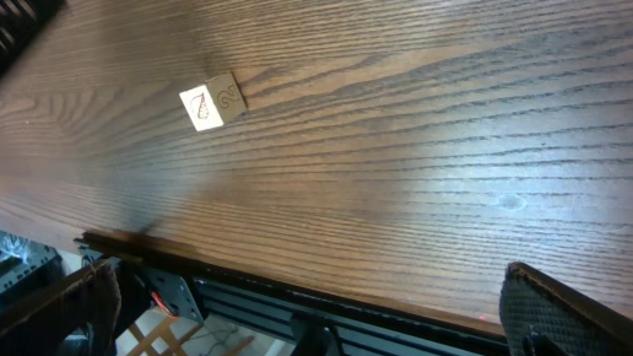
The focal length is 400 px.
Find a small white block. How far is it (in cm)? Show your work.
Position in the image: (214, 102)
Edge pixels: (190, 114), (239, 91)
Span in pixels = √((239 - 190)² + (114 - 91)²) = 54 px
Physical span ≈ 3.9 cm
Depth = focal length · physical span / span in pixels = 400 · 3.9 / 54 = 28.9 cm
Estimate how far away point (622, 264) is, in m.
0.21
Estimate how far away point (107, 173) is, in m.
0.46
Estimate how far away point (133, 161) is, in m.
0.42
